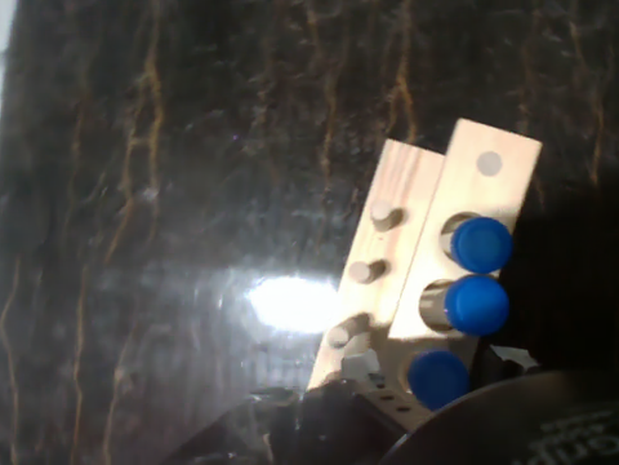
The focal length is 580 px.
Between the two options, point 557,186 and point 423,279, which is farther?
point 557,186

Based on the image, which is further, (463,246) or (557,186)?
(557,186)

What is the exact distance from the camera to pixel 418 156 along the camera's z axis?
310mm

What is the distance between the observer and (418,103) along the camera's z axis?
32.6cm

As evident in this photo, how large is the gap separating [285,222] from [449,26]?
144 millimetres

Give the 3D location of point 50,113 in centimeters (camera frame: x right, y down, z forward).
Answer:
(-15.2, -7.0, 35.3)

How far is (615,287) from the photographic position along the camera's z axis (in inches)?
11.99

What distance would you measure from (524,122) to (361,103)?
90 millimetres

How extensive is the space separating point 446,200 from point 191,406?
7.30 inches

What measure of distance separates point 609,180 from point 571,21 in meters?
0.09

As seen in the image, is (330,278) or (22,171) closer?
(330,278)

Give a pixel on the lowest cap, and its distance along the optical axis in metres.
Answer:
(440, 379), 0.201 metres

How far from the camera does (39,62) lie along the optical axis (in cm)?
35.7

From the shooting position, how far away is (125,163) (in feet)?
1.13

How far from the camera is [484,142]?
23.7cm

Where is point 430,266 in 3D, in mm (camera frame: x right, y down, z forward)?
(49, 14, 236)

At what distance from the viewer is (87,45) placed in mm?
355

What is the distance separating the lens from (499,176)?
0.23 metres
